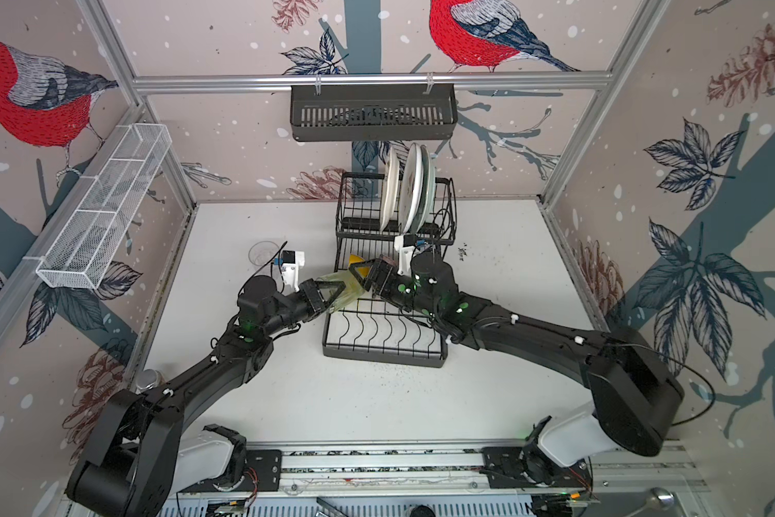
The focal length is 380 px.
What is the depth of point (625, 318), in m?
0.922
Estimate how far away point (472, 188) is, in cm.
126.1
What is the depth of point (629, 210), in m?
0.893
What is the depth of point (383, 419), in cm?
81.5
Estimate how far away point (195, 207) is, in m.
1.257
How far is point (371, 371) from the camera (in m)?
0.878
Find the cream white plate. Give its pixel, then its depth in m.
(390, 189), 0.764 m
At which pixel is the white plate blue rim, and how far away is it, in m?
(411, 204), 0.757 m
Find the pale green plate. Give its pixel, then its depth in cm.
(429, 173), 75.5 cm
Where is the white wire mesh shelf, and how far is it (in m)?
(110, 199), 0.811 m
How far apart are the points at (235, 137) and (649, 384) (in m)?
1.051
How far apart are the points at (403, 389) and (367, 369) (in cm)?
9.2
